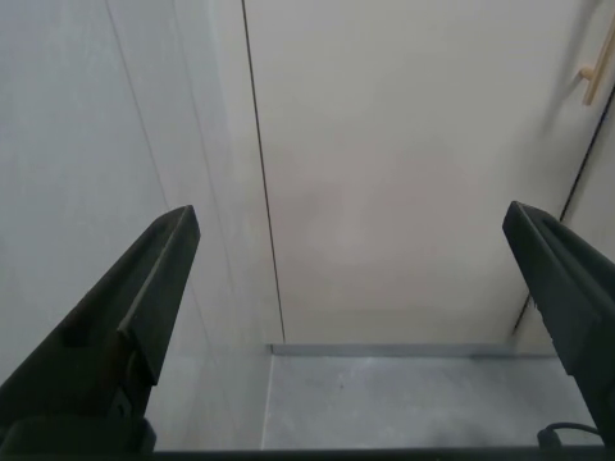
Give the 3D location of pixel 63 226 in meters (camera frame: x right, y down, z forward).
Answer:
(-0.104, -0.002, 0.180)

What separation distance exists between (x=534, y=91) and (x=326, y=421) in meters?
0.603

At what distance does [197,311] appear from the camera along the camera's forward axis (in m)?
0.355

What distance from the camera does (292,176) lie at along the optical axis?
513mm

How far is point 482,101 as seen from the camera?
0.447 metres

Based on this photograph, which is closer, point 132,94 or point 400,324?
point 132,94

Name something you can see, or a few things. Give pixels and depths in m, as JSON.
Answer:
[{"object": "grey floor", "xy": [401, 397], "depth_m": 0.750}]

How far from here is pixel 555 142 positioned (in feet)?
1.576

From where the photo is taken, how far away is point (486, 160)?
496 mm

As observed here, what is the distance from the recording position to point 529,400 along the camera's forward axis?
0.735 m

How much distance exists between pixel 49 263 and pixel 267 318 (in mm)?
532

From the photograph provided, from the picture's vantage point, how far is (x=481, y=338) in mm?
711

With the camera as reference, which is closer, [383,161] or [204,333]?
[204,333]

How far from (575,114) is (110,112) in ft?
1.564

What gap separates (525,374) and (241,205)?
63.1cm

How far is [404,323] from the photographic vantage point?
69.1 centimetres

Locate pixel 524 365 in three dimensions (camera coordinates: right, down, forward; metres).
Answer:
(0.421, 0.262, 0.784)

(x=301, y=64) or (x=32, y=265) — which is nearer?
(x=32, y=265)
